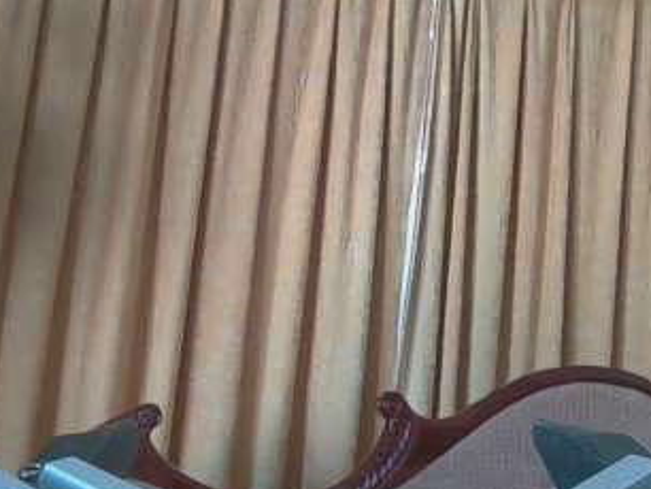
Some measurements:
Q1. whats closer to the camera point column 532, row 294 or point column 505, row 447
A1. point column 505, row 447

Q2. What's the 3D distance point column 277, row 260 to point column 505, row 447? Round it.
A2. 0.9m

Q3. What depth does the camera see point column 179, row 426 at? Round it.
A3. 2.4m

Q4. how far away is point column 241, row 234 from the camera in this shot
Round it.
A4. 2.4m

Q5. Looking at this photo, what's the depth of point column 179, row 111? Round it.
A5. 2.5m

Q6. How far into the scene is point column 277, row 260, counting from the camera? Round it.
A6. 2.5m

